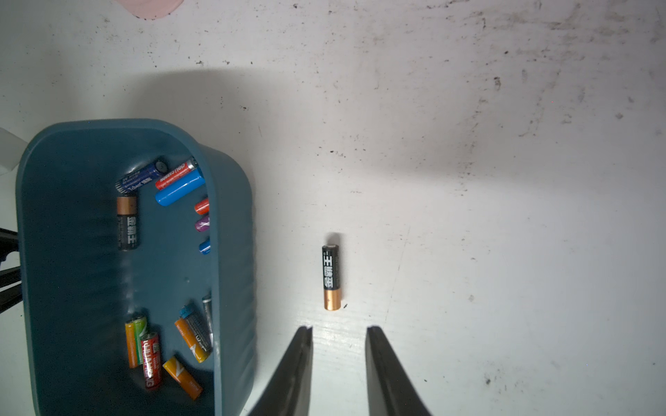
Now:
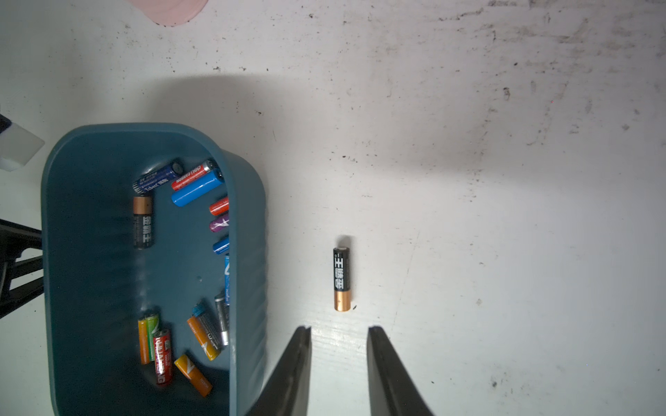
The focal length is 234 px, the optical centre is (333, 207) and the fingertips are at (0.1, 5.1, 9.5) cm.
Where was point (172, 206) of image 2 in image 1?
[157, 205]
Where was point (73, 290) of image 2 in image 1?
[54, 294]
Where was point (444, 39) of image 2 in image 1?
[433, 28]
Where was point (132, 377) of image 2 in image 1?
[120, 381]
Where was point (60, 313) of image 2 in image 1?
[41, 317]
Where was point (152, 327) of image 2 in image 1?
[140, 330]
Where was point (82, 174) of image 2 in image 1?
[60, 173]
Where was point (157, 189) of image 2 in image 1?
[141, 188]
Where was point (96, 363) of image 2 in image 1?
[81, 368]
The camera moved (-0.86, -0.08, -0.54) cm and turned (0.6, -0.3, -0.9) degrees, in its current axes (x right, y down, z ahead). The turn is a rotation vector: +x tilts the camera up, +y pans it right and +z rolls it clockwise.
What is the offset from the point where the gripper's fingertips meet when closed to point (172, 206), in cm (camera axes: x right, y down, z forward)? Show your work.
Same point in image 1: (157, 205)
Lens distortion: small
Without the rotation = (157, 205) rotated by (-0.6, 0.3, 0.9) degrees = (159, 205)
Shift in x = 159 − 172 = -13 px
Pixels from centre = 159 − 333 = -174 px
Depth = (focal length × move right − pixels from centre × move ahead) ÷ shift = (234 × (-0.86) − (-174) × (-0.54)) ÷ (-13) = (-201.24 − 93.96) ÷ (-13) = -295.2 ÷ (-13) = 22.7 cm
Right of the camera = (x − centre x) × depth ÷ focal length = (172 − 333) × 22.7 ÷ 234 = -15.6 cm
Down from the camera = (y − centre y) × depth ÷ focal length = (206 − 207) × 22.7 ÷ 234 = -0.1 cm
From the fingertips = (right, down, depth) − fingertips = (-15.6, -0.1, 22.7) − (0.1, 5.1, 9.5) = (-15.7, -5.2, 13.2) cm
Between the fingers? no
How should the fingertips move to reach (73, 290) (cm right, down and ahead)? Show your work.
Same point in image 1: (54, 294)
Lens distortion: small
Without the rotation = (54, 294) rotated by (-0.6, 0.3, 0.9) degrees = (55, 292)
Shift in x = 55 − 73 = -18 px
Pixels from centre = 55 − 333 = -278 px
Depth = (focal length × move right − pixels from centre × move ahead) ÷ shift = (234 × (-0.86) − (-278) × (-0.54)) ÷ (-18) = (-201.24 − 150.12) ÷ (-18) = -351.36 ÷ (-18) = 19.5 cm
Right of the camera ≈ -21.8 cm
Down from the camera ≈ 6.5 cm
From the fingertips = (right, down, depth) − fingertips = (-21.8, 6.5, 19.5) − (0.1, 5.1, 9.5) = (-21.9, 1.4, 10.0) cm
Between the fingers? no
